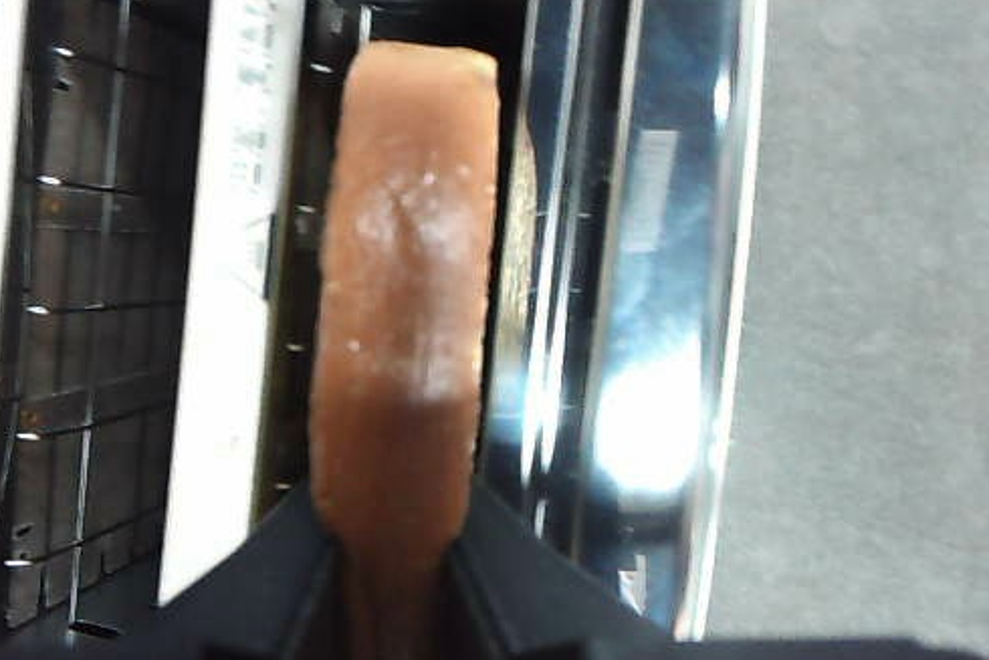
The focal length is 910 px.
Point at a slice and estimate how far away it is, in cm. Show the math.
Position in the image: (406, 281)
Edges: (311, 399), (478, 411)
Span in the image = √((478 − 311)² + (411 − 399)²) = 167 px
Real span ≈ 1.7 cm
Depth = focal length × real span / span in the image = 910 × 1.7 / 167 = 9.3 cm
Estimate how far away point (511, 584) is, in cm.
8.8
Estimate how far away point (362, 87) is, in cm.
9.2
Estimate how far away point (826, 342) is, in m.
0.295
